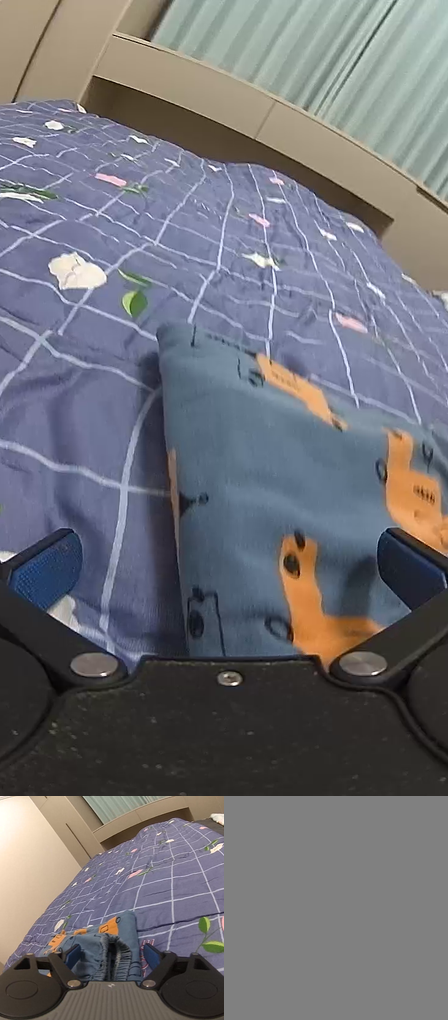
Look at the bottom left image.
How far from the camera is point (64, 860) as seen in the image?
1854 mm

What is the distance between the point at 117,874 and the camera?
18.17 inches

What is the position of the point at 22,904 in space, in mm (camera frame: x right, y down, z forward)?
(-1042, -56, 1232)

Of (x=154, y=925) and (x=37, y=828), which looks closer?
(x=154, y=925)

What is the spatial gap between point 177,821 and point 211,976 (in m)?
0.991

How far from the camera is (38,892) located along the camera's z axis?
143.6cm

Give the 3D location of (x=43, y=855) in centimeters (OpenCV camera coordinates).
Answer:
(-98.8, -77.6, 154.5)

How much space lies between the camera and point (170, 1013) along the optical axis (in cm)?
3.2

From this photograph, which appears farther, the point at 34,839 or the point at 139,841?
the point at 34,839

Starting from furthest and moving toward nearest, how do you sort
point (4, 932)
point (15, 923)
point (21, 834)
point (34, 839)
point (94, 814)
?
point (94, 814), point (34, 839), point (21, 834), point (15, 923), point (4, 932)

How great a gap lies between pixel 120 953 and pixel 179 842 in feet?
1.500

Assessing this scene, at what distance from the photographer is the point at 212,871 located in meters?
0.182

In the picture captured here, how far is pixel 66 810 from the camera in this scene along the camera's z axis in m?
1.442

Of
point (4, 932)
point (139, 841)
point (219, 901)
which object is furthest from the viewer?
point (4, 932)

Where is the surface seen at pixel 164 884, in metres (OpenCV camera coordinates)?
(0.102, -0.047, 0.229)

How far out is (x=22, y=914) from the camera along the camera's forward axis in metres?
1.211

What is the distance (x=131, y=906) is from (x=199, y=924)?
0.414 ft

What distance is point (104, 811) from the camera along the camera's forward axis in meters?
1.740

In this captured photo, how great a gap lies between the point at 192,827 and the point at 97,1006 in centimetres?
64.7

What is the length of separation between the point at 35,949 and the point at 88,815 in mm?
2077

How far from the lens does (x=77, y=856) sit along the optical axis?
78.68 inches

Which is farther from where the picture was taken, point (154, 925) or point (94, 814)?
point (94, 814)

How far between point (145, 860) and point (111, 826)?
149.9 centimetres
